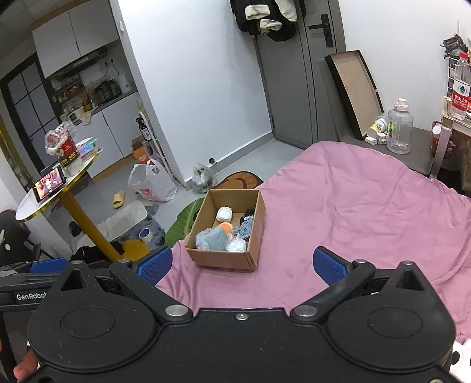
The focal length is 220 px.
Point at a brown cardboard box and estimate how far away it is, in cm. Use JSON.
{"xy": [219, 259], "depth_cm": 47.5}
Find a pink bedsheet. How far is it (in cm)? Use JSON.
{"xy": [353, 206], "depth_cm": 55.6}
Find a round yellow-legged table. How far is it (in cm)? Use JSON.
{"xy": [79, 216], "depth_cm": 87.0}
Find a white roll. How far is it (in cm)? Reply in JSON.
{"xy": [224, 214], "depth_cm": 60.8}
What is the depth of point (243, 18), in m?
1.013
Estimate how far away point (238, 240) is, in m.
0.496
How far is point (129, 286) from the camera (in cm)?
6.5
